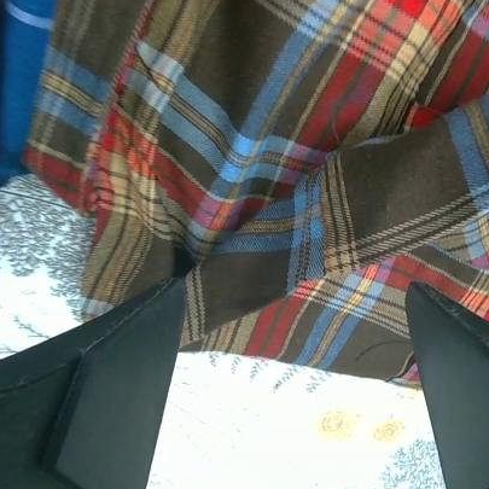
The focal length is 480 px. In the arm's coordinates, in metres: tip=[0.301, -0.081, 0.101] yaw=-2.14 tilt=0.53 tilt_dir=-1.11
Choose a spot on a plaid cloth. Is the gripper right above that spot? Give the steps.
Plaid cloth: pixel (322, 126)
Spot straight below the gripper: (254, 219)
Offset right in the image ≈ 0.030 m
Offset up in the image ≈ 0.038 m
Image right, in the arm's axes = (cos(yaw), sin(yaw)) = (cos(-2.14), sin(-2.14)) = (-0.539, -0.842)
Image up, in the arm's axes = (-sin(yaw), cos(yaw)) = (0.842, -0.539)
Move = offset right × image right + offset up × image up = 0.030 × (-0.539, -0.842) + 0.038 × (0.842, -0.539) = (0.016, -0.046) m
New position = tip + move = (0.301, -0.081) + (0.016, -0.046) = (0.317, -0.127) m
Length of the move = √(0.016² + (-0.046)²) = 0.049 m
Lined up (within 0.02 m)? 0.049 ≥ 0.02, so no
